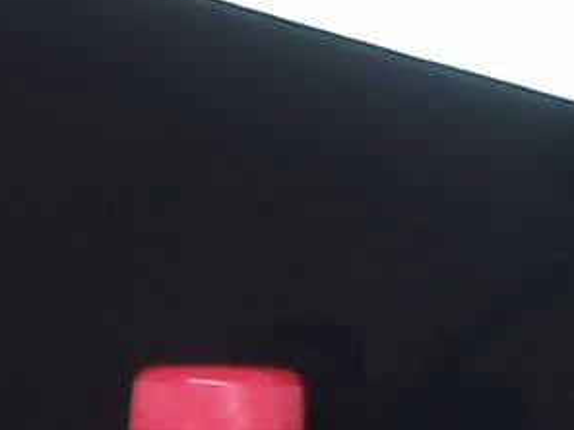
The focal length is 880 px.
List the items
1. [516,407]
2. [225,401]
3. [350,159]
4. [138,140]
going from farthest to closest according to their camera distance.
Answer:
[138,140], [350,159], [516,407], [225,401]

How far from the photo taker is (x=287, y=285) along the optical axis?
200 millimetres

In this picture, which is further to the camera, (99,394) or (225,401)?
(99,394)

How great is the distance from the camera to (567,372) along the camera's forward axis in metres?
0.174

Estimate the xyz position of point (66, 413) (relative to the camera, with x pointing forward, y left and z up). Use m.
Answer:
(0.217, 0.053, -0.048)

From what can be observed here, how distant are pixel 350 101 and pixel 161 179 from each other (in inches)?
1.98

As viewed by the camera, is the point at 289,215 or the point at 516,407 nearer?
the point at 516,407

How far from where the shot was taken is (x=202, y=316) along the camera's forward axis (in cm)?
20.7

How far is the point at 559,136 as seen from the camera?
183 mm

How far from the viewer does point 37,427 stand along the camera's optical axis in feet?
0.719

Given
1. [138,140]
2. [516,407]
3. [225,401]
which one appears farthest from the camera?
[138,140]

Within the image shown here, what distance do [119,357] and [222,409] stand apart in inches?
2.55

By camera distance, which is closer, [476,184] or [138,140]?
[476,184]

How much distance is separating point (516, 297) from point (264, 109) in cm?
7.4

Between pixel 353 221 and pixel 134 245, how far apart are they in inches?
2.20

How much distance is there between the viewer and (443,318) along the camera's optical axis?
18.6 cm

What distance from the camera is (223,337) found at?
20.4 centimetres

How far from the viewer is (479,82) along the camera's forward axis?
0.627ft

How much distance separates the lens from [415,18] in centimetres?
20.2

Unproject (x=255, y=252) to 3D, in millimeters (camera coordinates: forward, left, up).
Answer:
(205, 7, -9)

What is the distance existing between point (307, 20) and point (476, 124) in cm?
5.0

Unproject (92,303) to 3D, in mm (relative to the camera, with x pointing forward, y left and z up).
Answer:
(219, 48, -22)
